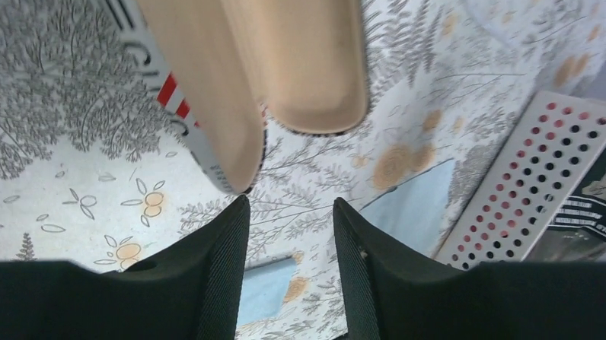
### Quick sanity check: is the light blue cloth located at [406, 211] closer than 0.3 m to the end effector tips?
Yep

